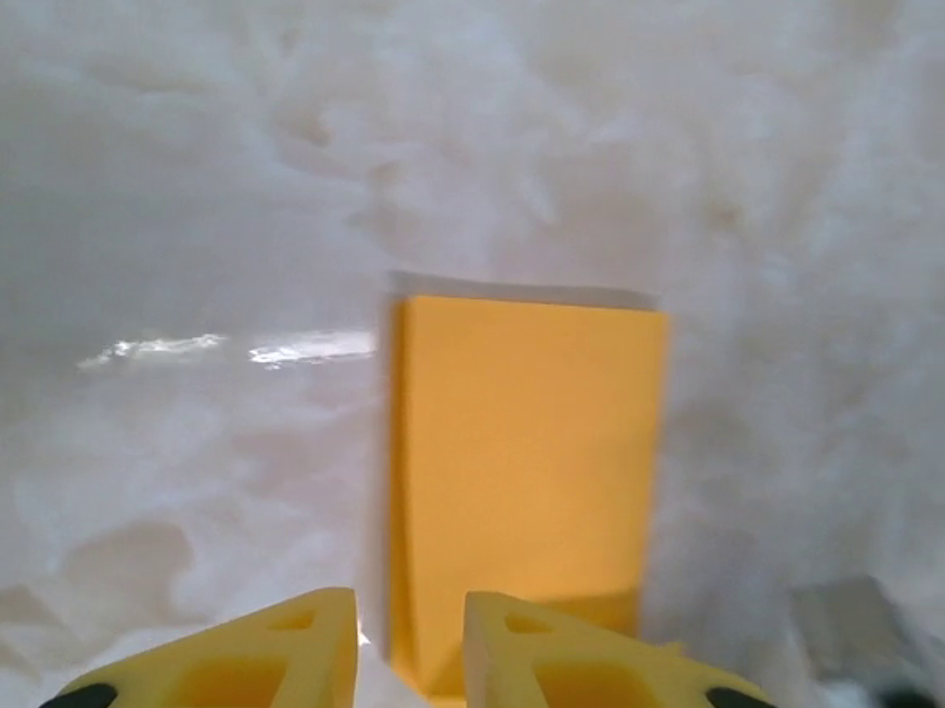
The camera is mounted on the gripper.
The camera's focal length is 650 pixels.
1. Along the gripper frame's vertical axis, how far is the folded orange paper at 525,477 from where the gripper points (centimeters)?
down: 3.4 cm
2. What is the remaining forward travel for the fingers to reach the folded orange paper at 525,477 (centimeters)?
about 8.7 cm
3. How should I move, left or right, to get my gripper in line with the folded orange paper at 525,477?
right
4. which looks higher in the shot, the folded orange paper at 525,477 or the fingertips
the folded orange paper at 525,477
